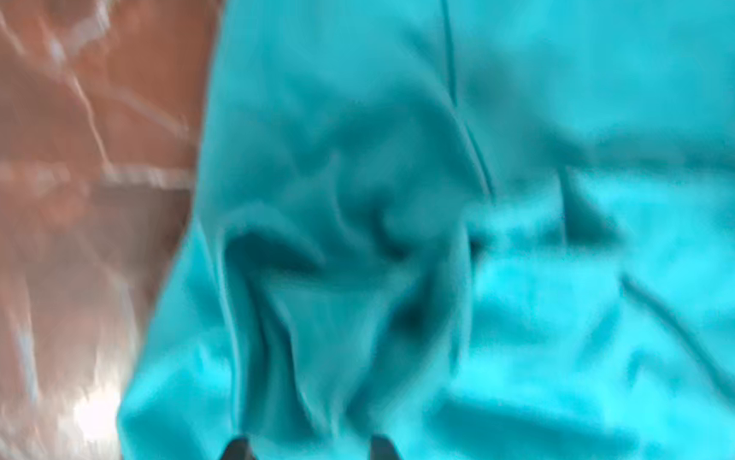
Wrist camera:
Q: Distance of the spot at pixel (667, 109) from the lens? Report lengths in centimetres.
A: 19.8 cm
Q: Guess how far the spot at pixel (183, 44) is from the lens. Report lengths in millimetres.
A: 154 mm
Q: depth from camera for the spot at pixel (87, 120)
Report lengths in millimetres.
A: 153 mm
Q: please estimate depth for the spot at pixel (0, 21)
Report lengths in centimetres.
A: 13.8 cm
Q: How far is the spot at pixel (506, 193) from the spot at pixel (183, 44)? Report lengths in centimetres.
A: 10.5 cm
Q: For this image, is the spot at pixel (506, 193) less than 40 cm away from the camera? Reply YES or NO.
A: YES
